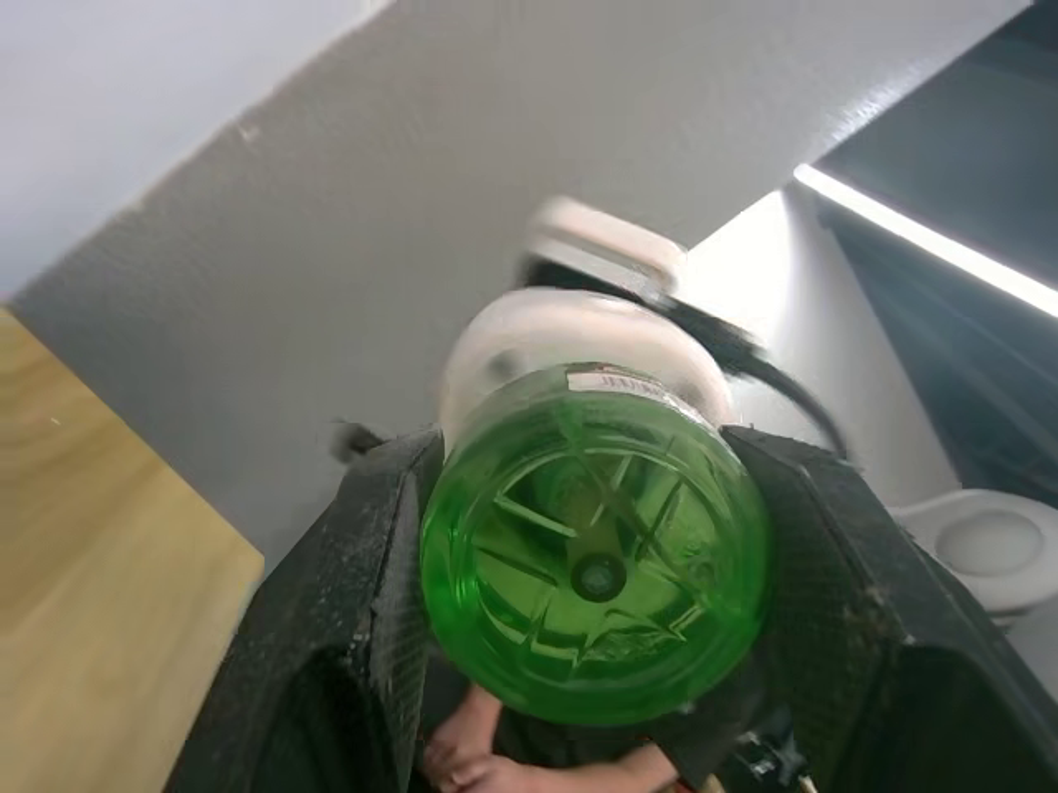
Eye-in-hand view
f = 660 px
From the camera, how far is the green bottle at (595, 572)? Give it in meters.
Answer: 0.081
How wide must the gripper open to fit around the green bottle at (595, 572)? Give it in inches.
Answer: 1.7
